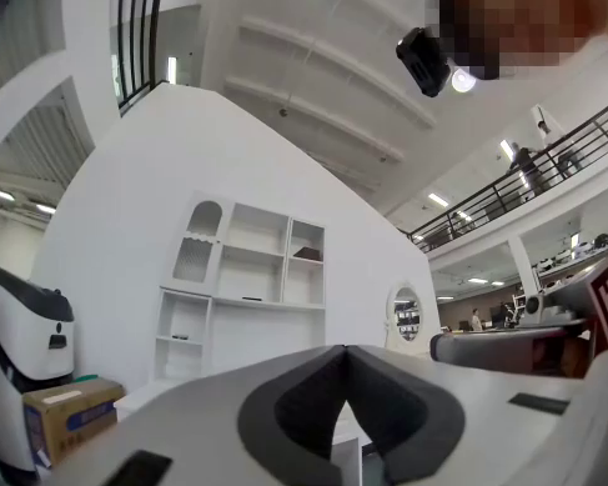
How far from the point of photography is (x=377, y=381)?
73mm

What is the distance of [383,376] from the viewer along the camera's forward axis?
0.07 metres

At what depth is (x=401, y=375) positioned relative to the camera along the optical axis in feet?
0.20

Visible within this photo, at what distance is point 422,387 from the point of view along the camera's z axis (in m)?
0.05

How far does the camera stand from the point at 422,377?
5.5cm
